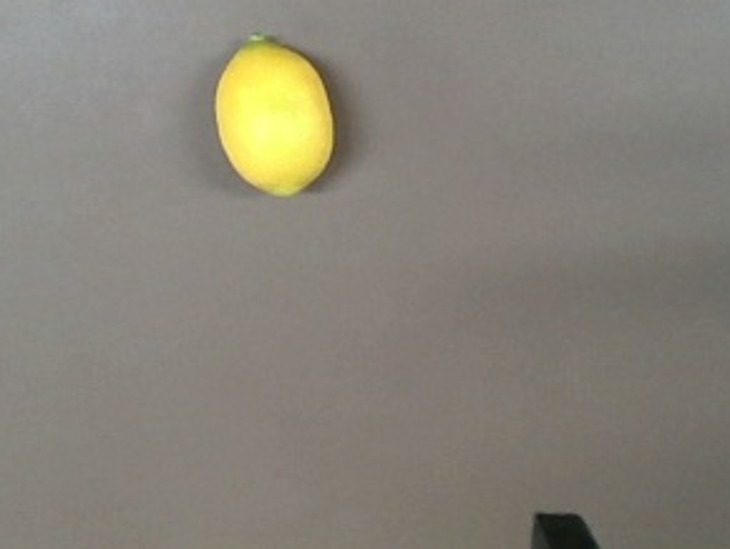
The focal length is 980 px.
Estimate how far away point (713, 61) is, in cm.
57.3
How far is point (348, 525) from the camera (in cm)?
62.4
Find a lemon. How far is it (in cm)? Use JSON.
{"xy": [275, 117], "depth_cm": 53.9}
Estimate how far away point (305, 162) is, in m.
0.55
